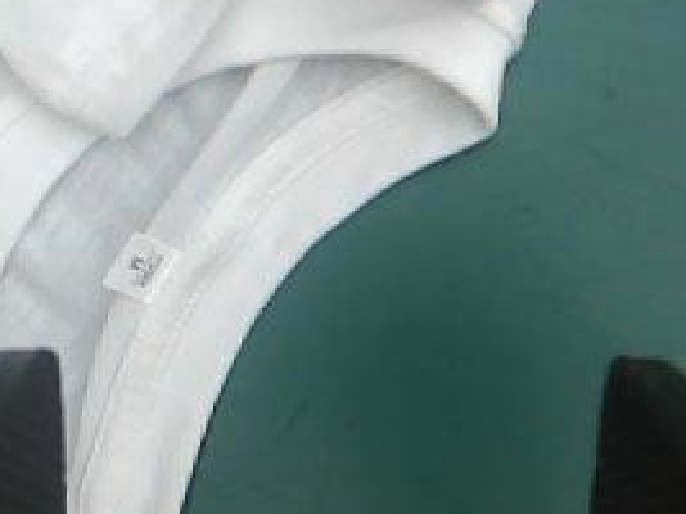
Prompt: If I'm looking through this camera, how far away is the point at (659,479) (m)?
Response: 0.105 m

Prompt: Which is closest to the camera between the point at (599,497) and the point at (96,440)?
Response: the point at (599,497)

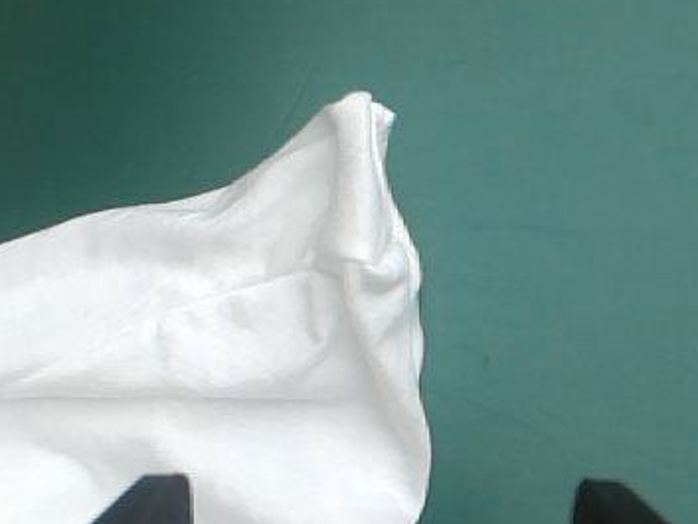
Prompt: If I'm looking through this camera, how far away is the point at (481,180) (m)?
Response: 0.338 m

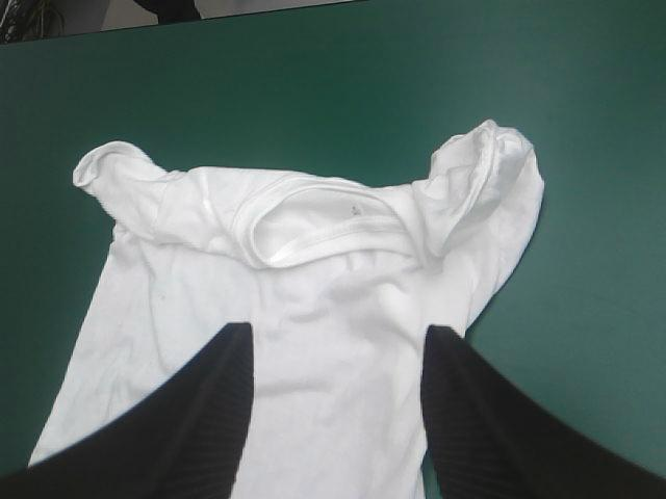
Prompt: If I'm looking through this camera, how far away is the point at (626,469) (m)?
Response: 0.067 m

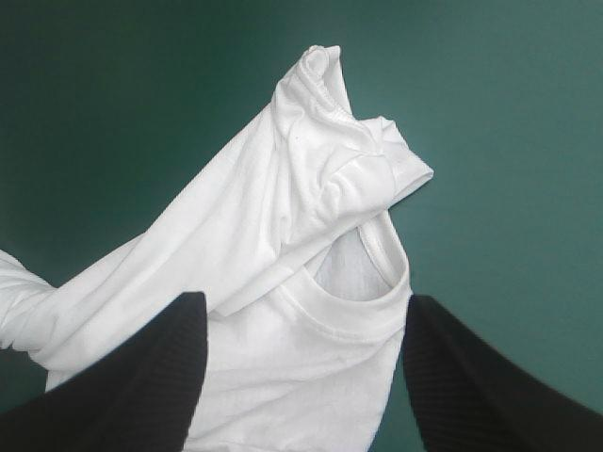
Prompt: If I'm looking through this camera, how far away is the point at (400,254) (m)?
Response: 0.313 m

